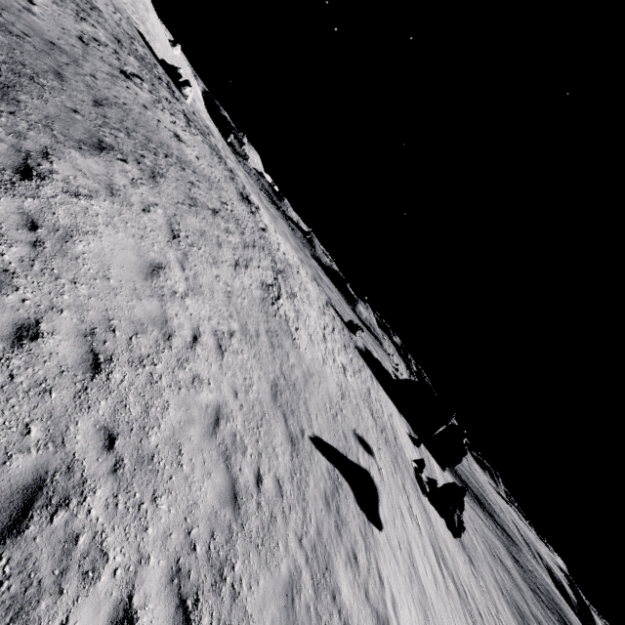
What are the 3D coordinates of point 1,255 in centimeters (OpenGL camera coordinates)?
(-493, 91, -496)

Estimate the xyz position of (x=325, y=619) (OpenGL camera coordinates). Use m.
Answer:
(0.31, -7.32, -7.45)

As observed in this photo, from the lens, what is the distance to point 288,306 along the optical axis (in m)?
18.5

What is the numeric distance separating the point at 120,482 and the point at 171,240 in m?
7.17

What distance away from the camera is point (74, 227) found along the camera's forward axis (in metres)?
6.57

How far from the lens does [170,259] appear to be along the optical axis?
9234mm

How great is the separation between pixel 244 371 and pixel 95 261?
17.0ft

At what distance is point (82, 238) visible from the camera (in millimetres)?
6602

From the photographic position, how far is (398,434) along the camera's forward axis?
32.9 metres

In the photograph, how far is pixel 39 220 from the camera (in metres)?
5.89

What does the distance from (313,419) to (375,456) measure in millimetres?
8609

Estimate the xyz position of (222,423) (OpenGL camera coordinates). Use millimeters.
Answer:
(-2215, -2718, -7664)

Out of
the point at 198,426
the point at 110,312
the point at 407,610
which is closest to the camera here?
the point at 110,312

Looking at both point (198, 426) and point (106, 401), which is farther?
point (198, 426)

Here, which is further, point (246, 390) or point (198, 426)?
point (246, 390)

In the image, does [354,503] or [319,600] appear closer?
[319,600]

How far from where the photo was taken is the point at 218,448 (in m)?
7.08

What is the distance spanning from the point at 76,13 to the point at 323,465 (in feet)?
68.8

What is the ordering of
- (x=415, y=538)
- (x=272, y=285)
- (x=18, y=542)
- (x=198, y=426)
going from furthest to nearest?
(x=415, y=538), (x=272, y=285), (x=198, y=426), (x=18, y=542)

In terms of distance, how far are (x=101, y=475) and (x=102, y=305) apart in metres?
3.18

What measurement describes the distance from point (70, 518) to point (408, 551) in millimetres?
17737

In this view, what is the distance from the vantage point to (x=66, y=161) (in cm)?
732

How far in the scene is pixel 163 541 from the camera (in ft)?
16.1
